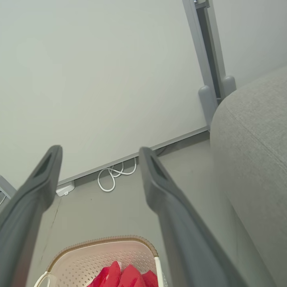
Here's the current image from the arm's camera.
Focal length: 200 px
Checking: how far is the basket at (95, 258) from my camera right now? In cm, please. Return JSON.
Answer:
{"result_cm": 50.2}
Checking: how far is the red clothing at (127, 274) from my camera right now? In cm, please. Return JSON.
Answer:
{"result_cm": 44.3}
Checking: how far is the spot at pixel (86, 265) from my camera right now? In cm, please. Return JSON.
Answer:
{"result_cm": 50.8}
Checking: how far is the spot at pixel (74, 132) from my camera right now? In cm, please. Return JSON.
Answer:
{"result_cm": 73.7}
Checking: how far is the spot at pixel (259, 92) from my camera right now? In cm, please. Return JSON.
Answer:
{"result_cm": 38.7}
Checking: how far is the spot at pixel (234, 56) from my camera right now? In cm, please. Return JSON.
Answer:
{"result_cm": 68.3}
